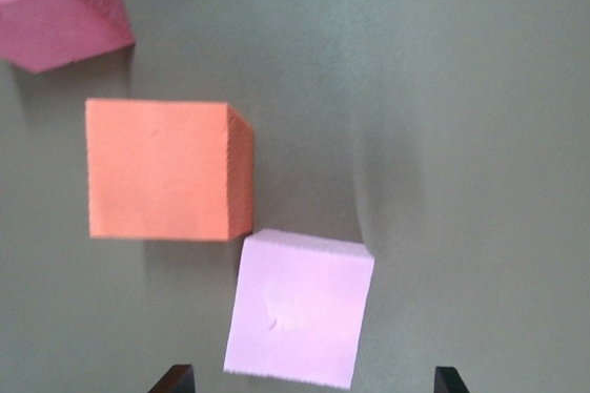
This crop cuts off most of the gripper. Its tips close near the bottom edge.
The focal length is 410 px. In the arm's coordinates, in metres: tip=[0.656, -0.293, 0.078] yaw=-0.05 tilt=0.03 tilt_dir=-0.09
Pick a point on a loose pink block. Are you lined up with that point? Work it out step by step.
Loose pink block: pixel (300, 307)
Spot straight below the gripper: (315, 366)
Error right in the image: about -0.005 m
Error up in the image: about 0.028 m
Image right, in the arm's axes = (cos(yaw), sin(yaw)) = (cos(-0.05), sin(-0.05)) = (0.999, -0.050)
Image up, in the arm's axes = (-sin(yaw), cos(yaw)) = (0.050, 0.999)
Move = error right * image right + error up * image up = -0.005 * (0.999, -0.050) + 0.028 * (0.050, 0.999) = (-0.004, 0.028) m
New position = tip + move = (0.656, -0.293) + (-0.004, 0.028) = (0.652, -0.265) m
Distance to move = sqrt((-0.004)^2 + 0.028^2) = 0.028 m
Lined up (within 0.02 m)? 0.028 >= 0.02, so no
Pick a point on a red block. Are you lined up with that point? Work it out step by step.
Red block: pixel (53, 22)
Spot straight below the gripper: (315, 366)
Error right in the image: about -0.118 m
Error up in the image: about 0.162 m
Image right, in the arm's axes = (cos(yaw), sin(yaw)) = (cos(-0.05), sin(-0.05)) = (0.999, -0.050)
Image up, in the arm's axes = (-sin(yaw), cos(yaw)) = (0.050, 0.999)
Move = error right * image right + error up * image up = -0.118 * (0.999, -0.050) + 0.162 * (0.050, 0.999) = (-0.110, 0.168) m
New position = tip + move = (0.656, -0.293) + (-0.110, 0.168) = (0.546, -0.125) m
Distance to move = sqrt((-0.110)^2 + 0.168^2) = 0.201 m
Lined up (within 0.02 m)? 0.201 >= 0.02, so no
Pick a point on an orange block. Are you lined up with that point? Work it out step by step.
Orange block: pixel (158, 184)
Spot straight below the gripper: (315, 366)
Error right in the image: about -0.066 m
Error up in the image: about 0.085 m
Image right, in the arm's axes = (cos(yaw), sin(yaw)) = (cos(-0.05), sin(-0.05)) = (0.999, -0.050)
Image up, in the arm's axes = (-sin(yaw), cos(yaw)) = (0.050, 0.999)
Move = error right * image right + error up * image up = -0.066 * (0.999, -0.050) + 0.085 * (0.050, 0.999) = (-0.062, 0.088) m
New position = tip + move = (0.656, -0.293) + (-0.062, 0.088) = (0.594, -0.205) m
Distance to move = sqrt((-0.062)^2 + 0.088^2) = 0.108 m
Lined up (within 0.02 m)? 0.108 >= 0.02, so no
